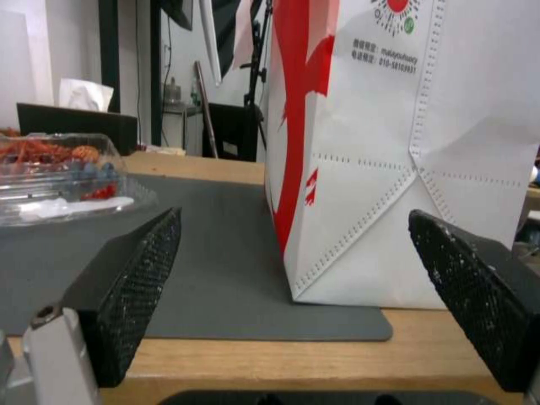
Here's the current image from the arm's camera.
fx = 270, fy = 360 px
i need the depth for the spot at pixel (389,18)
Answer: 19.5 centimeters
Is the bag near (394,141) less than 10 centimeters out from the lens?
Answer: no
Give the depth of the spot at pixel (428,316) relative to the camera.
Answer: 23.3 centimeters
From where this photo was taken, how far away is the spot at pixel (527,331)?
Answer: 6.9 centimeters
Has the spot at pixel (221,200) got more than 80 centimeters of space between it and the camera?
Answer: no
